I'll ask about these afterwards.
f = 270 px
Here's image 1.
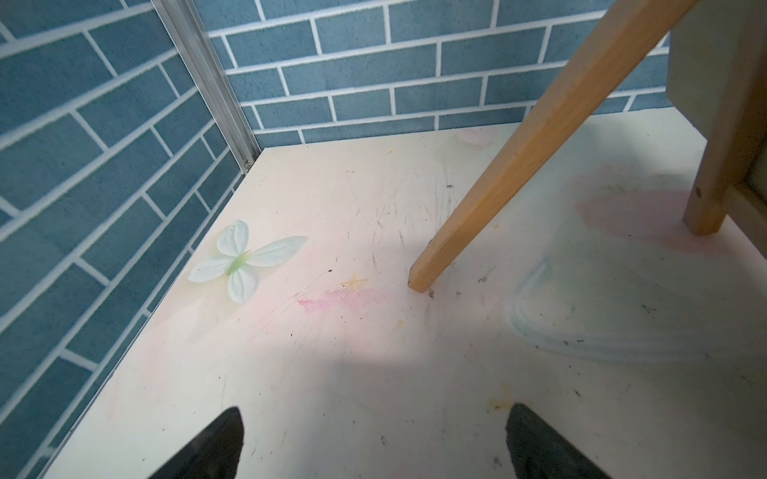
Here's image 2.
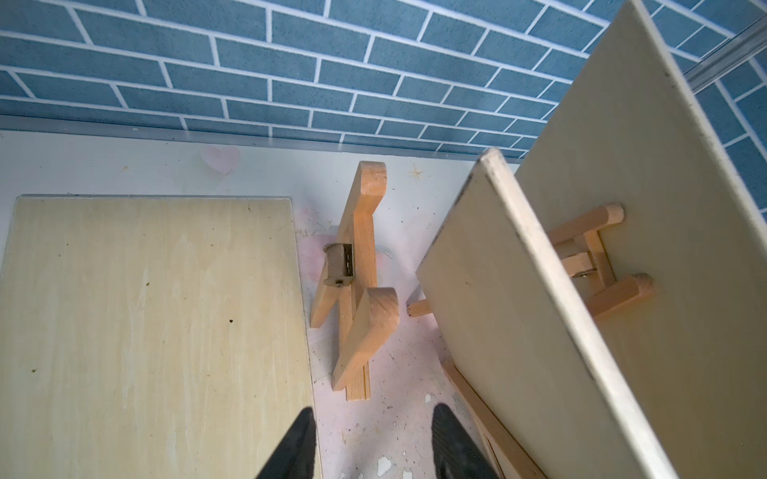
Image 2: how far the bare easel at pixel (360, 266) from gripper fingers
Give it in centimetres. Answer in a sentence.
It measures 8.4 centimetres.
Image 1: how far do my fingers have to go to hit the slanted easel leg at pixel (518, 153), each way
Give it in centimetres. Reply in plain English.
Approximately 6.3 centimetres to the right, 7.3 centimetres up and 6.2 centimetres forward.
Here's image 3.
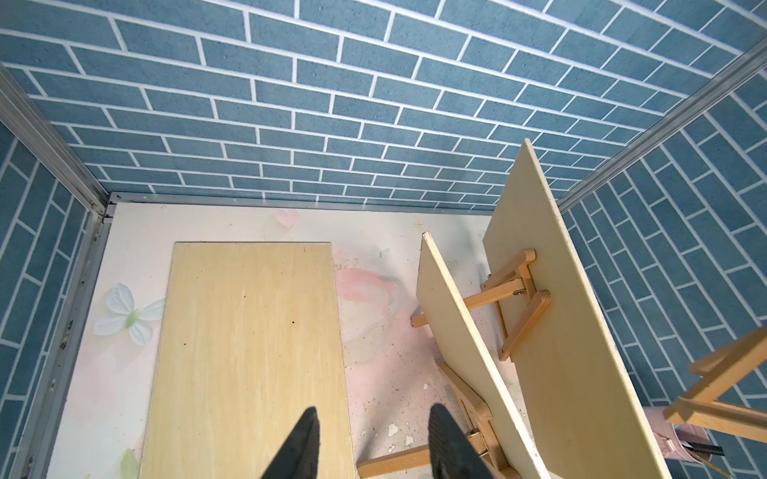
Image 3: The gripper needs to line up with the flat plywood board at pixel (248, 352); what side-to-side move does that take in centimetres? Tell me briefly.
Something like 22.2 centimetres to the left.
